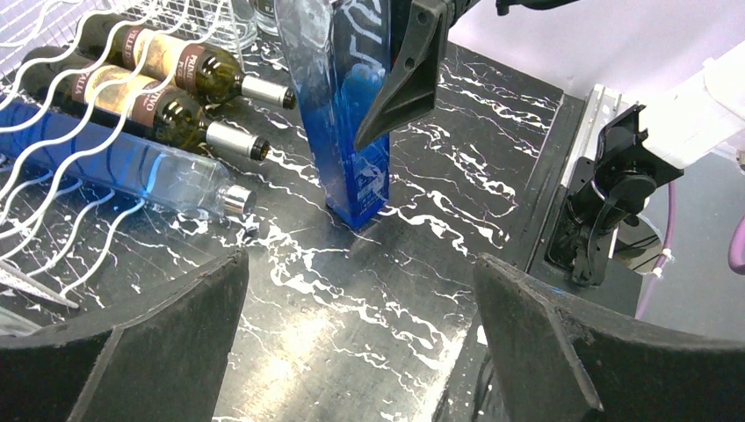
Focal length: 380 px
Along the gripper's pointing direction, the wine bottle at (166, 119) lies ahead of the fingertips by 278 mm.
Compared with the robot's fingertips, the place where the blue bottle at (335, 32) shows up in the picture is higher.
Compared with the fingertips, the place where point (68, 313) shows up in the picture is lower.
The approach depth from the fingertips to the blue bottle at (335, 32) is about 171 mm.
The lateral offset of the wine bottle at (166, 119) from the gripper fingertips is 226 mm left.
